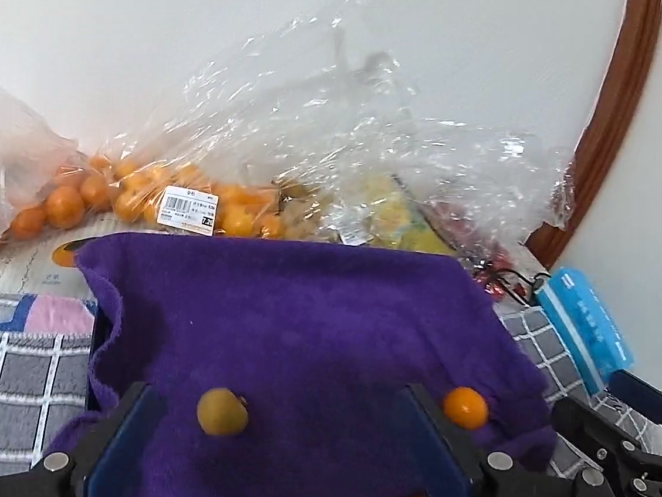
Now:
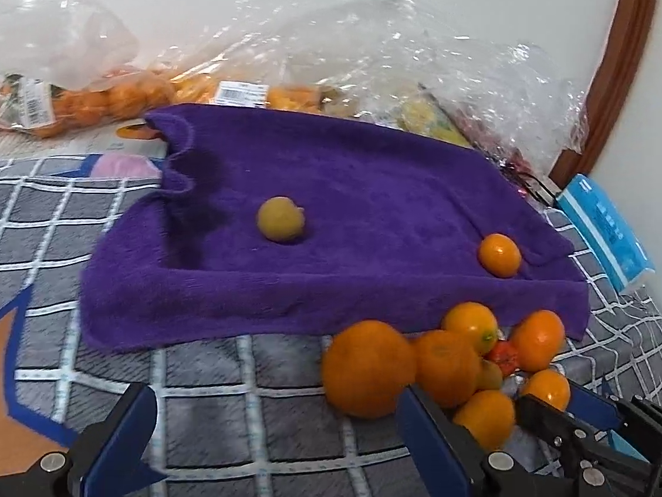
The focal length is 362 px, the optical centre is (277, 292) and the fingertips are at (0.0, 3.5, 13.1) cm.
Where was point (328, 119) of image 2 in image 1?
[286, 244]
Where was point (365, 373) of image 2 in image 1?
out of view
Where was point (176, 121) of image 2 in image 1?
[108, 288]
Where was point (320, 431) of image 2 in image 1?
out of view
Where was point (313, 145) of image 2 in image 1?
[267, 276]
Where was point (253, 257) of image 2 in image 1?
[192, 459]
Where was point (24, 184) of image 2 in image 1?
out of view
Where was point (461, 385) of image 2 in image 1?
out of view
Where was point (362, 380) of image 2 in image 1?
out of view
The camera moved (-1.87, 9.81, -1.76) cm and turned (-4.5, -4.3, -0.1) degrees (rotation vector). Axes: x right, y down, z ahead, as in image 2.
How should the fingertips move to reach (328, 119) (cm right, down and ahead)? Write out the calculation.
In image 1: (286, 244)
Lens distortion: too large to triangulate
Estimated depth ≈ 30.4 cm
Right of the camera ≈ 4.8 cm
Down from the camera ≈ -15.9 cm
Offset = (right, down, depth) - fingertips = (4.8, -15.9, 30.4) - (0.0, 3.5, 13.1) = (4.8, -19.4, 17.3) cm
Is that point where the fingertips would close? no
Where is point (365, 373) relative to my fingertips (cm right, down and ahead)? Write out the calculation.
In image 1: out of view, so can't triangulate
Estimated depth ≈ 14.0 cm
Right of the camera ≈ 3.6 cm
Down from the camera ≈ 3.3 cm
Offset = (right, down, depth) - fingertips = (3.6, 3.3, 14.0) - (0.0, 3.5, 13.1) = (3.6, -0.2, 0.9) cm
Is that point where the fingertips would close? maybe
